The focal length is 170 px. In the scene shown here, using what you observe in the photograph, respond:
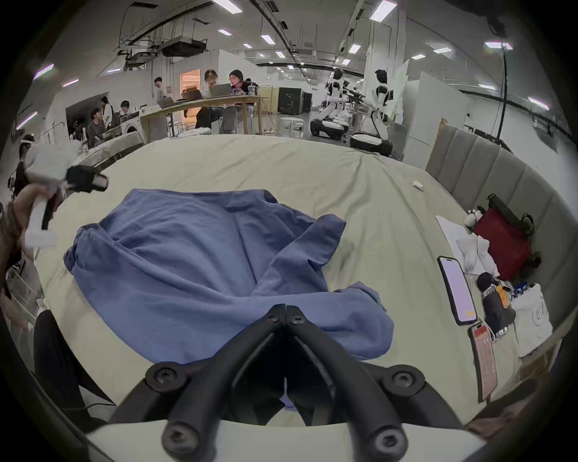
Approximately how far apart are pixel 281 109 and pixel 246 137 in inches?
289.82

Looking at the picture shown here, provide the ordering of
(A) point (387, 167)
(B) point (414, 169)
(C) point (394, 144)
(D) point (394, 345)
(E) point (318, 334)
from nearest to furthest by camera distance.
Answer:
(E) point (318, 334), (D) point (394, 345), (A) point (387, 167), (B) point (414, 169), (C) point (394, 144)

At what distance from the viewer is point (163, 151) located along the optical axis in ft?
2.294

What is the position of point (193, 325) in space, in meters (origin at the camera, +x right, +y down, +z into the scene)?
(-0.104, 0.102, 0.149)

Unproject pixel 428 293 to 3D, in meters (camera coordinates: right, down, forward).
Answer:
(0.247, 0.109, 0.224)

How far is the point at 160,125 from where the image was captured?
1.821 meters

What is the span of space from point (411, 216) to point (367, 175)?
24.3 centimetres

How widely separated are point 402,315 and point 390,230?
0.200 m

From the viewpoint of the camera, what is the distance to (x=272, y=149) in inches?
26.79

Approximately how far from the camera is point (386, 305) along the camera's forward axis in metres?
0.213

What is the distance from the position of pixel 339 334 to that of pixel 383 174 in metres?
0.644

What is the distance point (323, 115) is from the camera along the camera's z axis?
2.978 meters

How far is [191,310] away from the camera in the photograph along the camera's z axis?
6.12 inches

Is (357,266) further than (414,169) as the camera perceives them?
No

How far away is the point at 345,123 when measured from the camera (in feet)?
10.237

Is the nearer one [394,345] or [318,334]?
[318,334]

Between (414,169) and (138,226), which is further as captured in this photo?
(414,169)

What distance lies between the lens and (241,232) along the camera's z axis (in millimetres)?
274

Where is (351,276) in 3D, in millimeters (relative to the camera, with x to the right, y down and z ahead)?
(97, 70, 250)

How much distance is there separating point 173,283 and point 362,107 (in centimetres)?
385.1

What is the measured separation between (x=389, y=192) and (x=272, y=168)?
1.261 feet

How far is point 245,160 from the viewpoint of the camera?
56.5 centimetres

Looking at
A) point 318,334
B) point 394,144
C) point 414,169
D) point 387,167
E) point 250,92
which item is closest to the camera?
point 318,334
